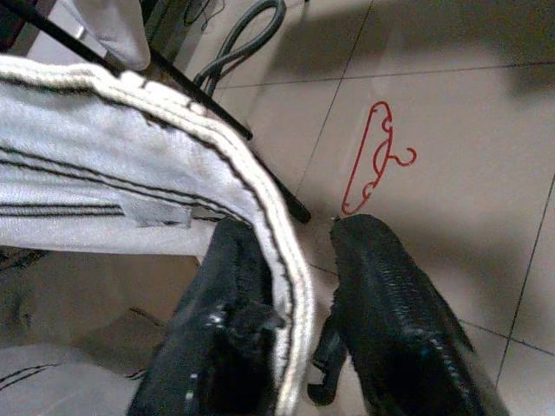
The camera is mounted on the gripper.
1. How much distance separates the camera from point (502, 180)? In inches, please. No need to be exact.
roughly 28in
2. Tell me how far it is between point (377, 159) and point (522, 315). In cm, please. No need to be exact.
roughly 46cm
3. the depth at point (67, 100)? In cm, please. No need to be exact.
roughly 7cm
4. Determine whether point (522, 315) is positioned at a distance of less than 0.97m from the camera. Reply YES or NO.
YES
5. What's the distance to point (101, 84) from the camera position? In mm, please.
roughly 69mm
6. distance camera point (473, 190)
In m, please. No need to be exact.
roughly 0.73m
